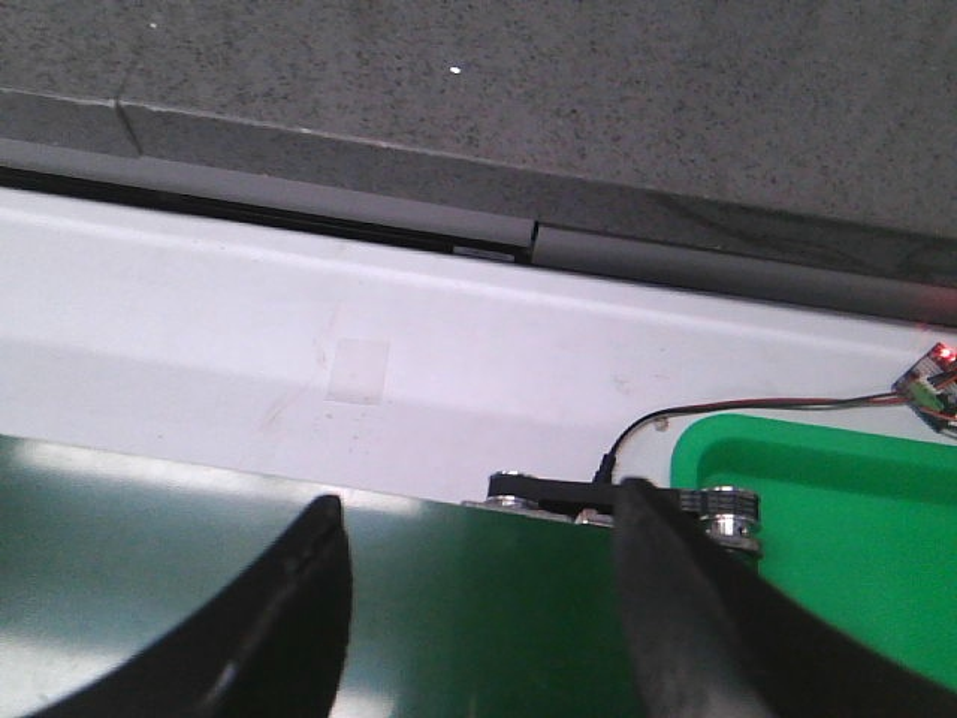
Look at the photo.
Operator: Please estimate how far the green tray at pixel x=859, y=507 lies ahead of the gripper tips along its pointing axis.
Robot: ~237 mm.
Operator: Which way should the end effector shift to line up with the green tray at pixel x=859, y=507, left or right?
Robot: Right.
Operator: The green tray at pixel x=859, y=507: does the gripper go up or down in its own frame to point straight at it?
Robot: Down.
